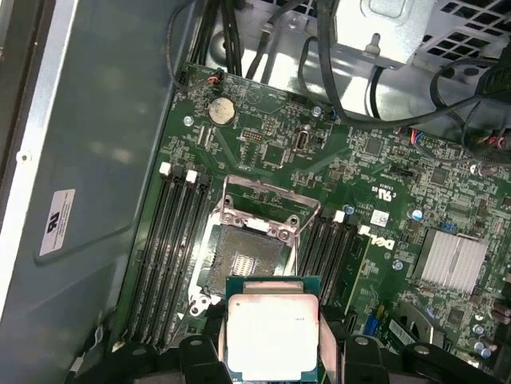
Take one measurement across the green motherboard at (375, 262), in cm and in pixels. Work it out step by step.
Physical span: about 30.9 cm
Opposite edges: (145, 202), (505, 296)
Span in the image = sqrt((505 - 145)^2 + (296 - 202)^2) = 372 px
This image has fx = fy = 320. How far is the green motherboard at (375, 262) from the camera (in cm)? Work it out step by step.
Distance from the camera = focal length * physical span / span in the image = 320 * 30.9 / 372 = 26.6 cm
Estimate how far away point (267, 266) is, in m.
0.256
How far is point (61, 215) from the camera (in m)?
0.146
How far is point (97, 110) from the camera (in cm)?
14.8
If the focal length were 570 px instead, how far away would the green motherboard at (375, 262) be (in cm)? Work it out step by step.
Distance from the camera = focal length * physical span / span in the image = 570 * 30.9 / 372 = 47.3 cm
